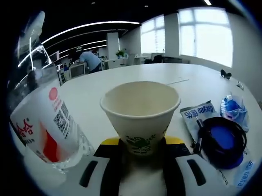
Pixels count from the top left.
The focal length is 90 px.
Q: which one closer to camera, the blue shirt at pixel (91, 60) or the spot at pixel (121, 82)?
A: The spot at pixel (121, 82).
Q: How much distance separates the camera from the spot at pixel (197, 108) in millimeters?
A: 151 mm.
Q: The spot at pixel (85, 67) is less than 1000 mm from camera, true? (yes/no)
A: No.
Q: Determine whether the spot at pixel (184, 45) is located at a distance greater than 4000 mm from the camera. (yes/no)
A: No.
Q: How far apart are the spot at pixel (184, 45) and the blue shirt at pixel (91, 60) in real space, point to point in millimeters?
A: 2735 mm.
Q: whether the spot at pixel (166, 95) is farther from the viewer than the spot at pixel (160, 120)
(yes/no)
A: Yes.
